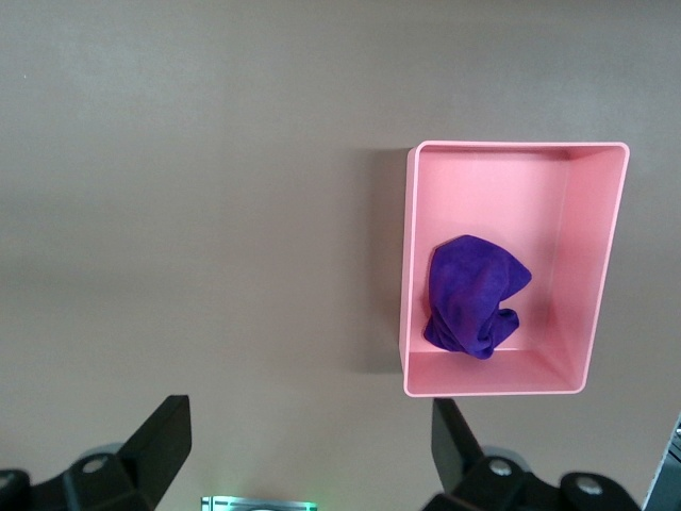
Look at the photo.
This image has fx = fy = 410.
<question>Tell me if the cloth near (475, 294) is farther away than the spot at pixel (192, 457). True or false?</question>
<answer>False.</answer>
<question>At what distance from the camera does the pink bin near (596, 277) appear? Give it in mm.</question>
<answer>Approximately 515 millimeters.</answer>
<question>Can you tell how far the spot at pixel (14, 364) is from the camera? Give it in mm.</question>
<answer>Approximately 617 millimeters.</answer>
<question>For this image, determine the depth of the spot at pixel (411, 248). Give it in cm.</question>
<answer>Approximately 49.6 centimeters.</answer>
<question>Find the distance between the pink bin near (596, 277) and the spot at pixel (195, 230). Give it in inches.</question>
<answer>Approximately 20.9 inches.</answer>
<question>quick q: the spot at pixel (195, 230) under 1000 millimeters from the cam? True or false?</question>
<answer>True.</answer>
